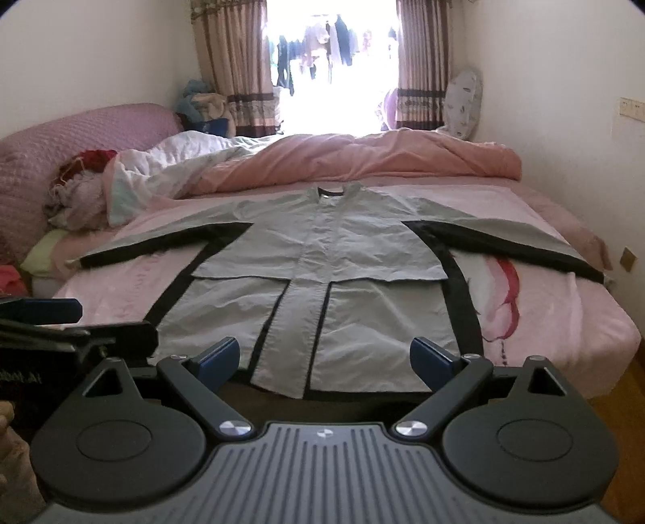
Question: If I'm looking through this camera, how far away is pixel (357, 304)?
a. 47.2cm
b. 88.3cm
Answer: a

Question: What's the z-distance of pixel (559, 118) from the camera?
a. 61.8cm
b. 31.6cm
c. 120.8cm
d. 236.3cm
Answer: c

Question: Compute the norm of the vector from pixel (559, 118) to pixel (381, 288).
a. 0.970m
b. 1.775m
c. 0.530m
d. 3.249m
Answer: b

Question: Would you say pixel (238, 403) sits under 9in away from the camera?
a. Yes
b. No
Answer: b

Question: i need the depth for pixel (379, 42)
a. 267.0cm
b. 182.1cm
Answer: a

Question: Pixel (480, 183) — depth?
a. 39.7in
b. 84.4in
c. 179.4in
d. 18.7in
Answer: a

